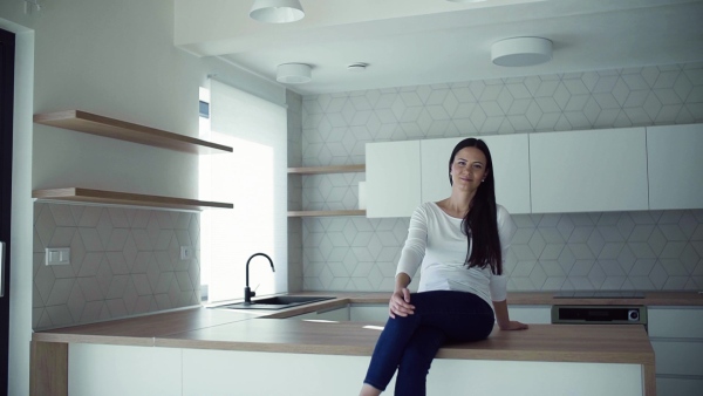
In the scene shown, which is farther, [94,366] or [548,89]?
[548,89]

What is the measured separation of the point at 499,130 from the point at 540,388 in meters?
2.99

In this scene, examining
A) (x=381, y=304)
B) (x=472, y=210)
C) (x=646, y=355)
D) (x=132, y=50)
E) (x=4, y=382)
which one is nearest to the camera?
(x=646, y=355)

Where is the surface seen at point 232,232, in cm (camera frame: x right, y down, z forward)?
(-76, 22, 457)

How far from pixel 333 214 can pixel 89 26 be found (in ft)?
7.43

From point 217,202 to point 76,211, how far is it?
1.01 metres

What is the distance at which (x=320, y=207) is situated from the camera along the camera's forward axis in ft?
18.1

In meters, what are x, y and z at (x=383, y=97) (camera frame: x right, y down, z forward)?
(0.24, -0.75, 5.37)

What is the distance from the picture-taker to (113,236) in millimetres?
3480

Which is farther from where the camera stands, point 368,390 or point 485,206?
point 485,206

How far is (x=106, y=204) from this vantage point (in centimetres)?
341

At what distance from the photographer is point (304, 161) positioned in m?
5.60

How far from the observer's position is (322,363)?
2.57 m

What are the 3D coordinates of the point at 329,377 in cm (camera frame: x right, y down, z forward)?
(-8, 65, 256)

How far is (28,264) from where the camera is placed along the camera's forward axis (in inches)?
119

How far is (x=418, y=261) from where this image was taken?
8.21ft

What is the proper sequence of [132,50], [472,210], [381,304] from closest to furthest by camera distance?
[472,210]
[132,50]
[381,304]

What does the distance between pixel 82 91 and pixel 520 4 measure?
2.08 m

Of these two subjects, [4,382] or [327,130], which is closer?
[4,382]

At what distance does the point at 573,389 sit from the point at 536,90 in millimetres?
3098

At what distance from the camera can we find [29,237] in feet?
9.93

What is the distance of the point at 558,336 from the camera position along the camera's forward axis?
8.32 ft

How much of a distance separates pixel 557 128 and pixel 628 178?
701 mm
